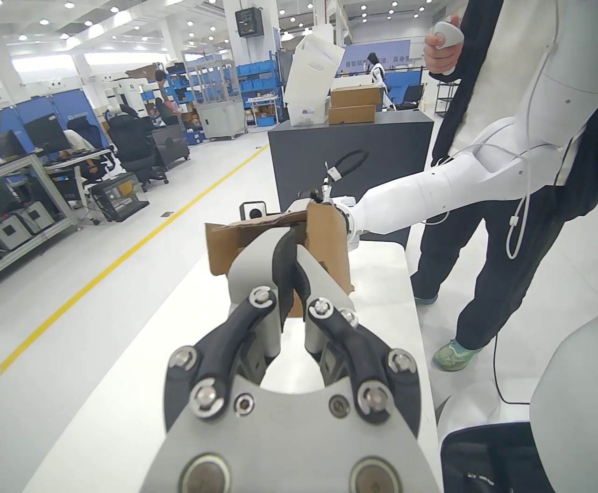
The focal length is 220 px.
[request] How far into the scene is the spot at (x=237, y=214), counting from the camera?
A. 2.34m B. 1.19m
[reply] A. 2.34m
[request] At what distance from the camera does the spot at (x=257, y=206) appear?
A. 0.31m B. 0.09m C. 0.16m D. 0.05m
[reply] A. 0.31m
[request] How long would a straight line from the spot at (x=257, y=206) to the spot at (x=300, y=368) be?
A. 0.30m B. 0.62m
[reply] A. 0.30m
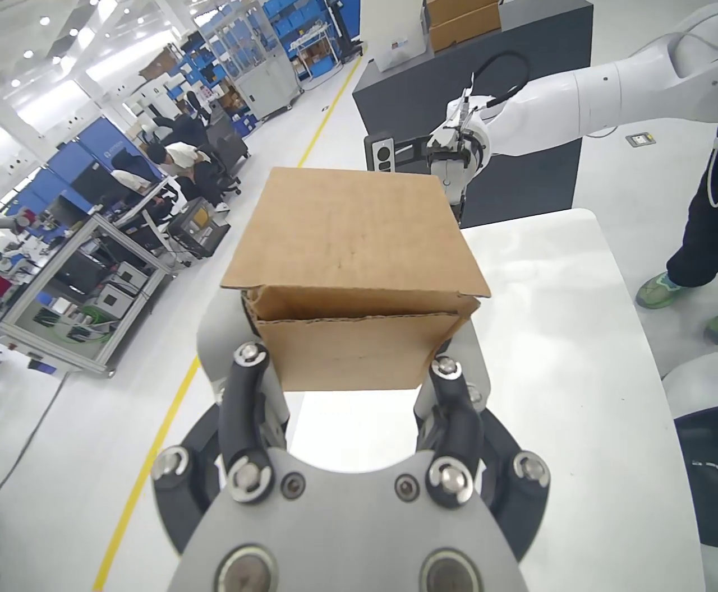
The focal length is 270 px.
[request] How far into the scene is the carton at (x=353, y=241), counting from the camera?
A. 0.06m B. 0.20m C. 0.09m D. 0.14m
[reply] C. 0.09m
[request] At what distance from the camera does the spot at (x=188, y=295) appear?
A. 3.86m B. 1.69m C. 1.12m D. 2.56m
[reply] D. 2.56m
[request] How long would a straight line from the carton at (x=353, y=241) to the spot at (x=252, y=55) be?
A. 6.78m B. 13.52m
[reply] A. 6.78m
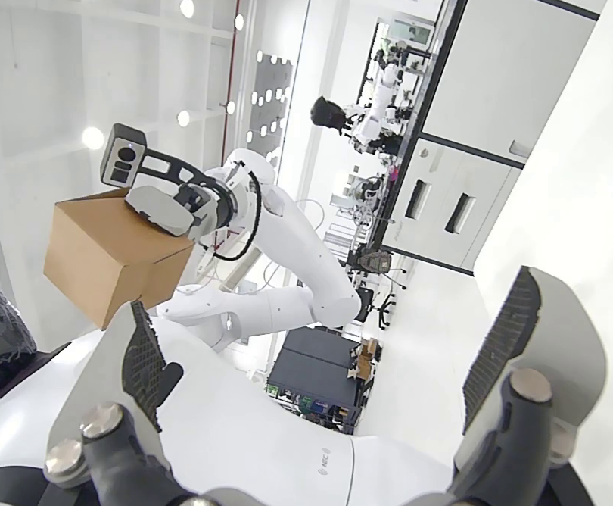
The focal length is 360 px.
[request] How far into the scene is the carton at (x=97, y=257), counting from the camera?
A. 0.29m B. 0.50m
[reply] A. 0.29m
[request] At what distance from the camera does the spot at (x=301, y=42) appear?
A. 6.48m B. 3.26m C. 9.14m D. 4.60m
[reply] A. 6.48m
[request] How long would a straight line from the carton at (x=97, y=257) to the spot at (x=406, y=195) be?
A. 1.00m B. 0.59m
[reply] A. 1.00m
